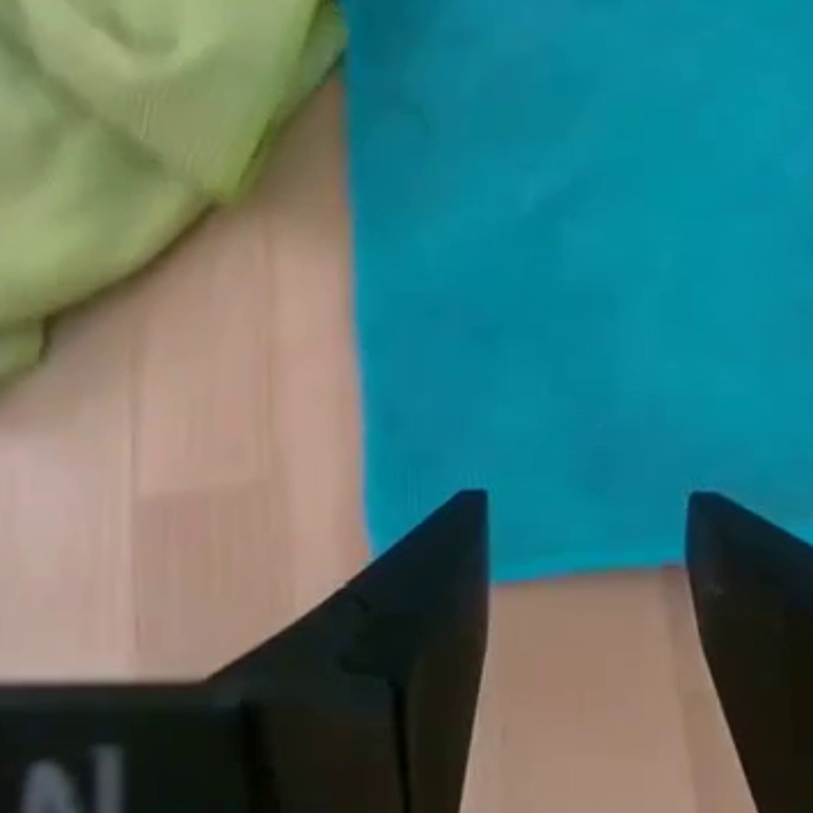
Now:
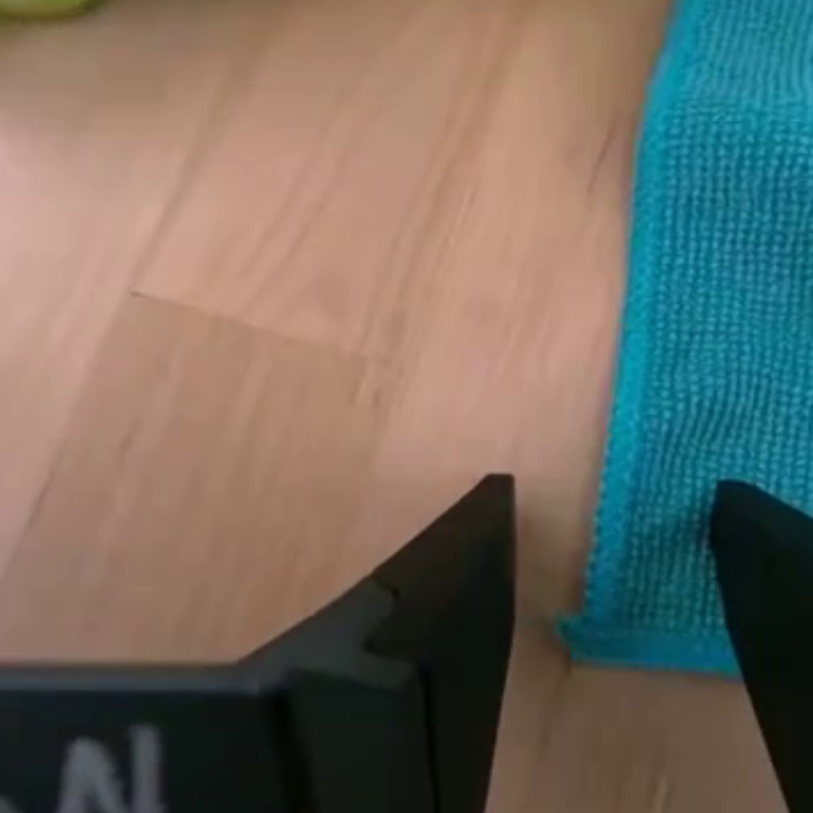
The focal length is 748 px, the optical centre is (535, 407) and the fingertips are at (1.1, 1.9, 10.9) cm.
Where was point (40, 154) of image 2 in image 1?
[53, 444]
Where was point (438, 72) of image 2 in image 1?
[240, 308]
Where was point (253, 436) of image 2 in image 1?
[226, 552]
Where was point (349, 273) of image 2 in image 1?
[240, 439]
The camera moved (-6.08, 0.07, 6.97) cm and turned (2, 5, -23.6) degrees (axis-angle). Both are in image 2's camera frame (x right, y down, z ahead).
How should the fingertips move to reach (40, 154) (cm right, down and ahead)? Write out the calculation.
Match in image 1: (53, 444)
Lens distortion: small
Corrected for the turn = (53, 444) rotated by (-2, -5, 23.6) degrees = (-20, 251)
Disparity in y = 251 − 154 = 97 px
Pixels from centre = 251 − 407 = -156 px
Depth = (focal length × move down − pixels from centre × move ahead) ÷ disparity = (748 × 0.07 − (-156) × 6.97) ÷ 97 = (52.36 − (-1087.32)) ÷ 97 = 1139.68 ÷ 97 = 11.7 cm
Right of the camera = (x − centre x) × depth ÷ focal length = (40 − 535) × 11.7 ÷ 748 = -7.7 cm
Down from the camera = (y − centre y) × depth ÷ focal length = (154 − 407) × 11.7 ÷ 748 = -4.0 cm
Offset = (right, down, depth) − fingertips = (-7.7, -4.0, 11.7) − (1.1, 1.9, 10.9) = (-8.8, -5.9, 0.8) cm
Would closing now pinch that exact spot? no
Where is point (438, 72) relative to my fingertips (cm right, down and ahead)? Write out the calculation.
Match in image 1: (240, 308)
Lens distortion: small
Corrected for the turn = (240, 308) rotated by (-2, -5, 23.6) degrees = (228, 204)
Disparity in x = 228 − 438 = -210 px
Pixels from centre = 228 − 535 = -307 px
Depth = (focal length × move right − pixels from centre × move ahead) ÷ disparity = (748 × (-6.08) − (-307) × 6.97) ÷ (-210) = (-4547.84 − (-2139.79)) ÷ (-210) = -2408.05 ÷ (-210) = 11.5 cm
Right of the camera = (x − centre x) × depth ÷ focal length = (438 − 535) × 11.5 ÷ 748 = -1.5 cm
Down from the camera = (y − centre y) × depth ÷ focal length = (72 − 407) × 11.5 ÷ 748 = -5.2 cm
Offset = (right, down, depth) − fingertips = (-1.5, -5.2, 11.5) − (1.1, 1.9, 10.9) = (-2.6, -7.1, 0.6) cm
Would closing now pinch that exact spot? no
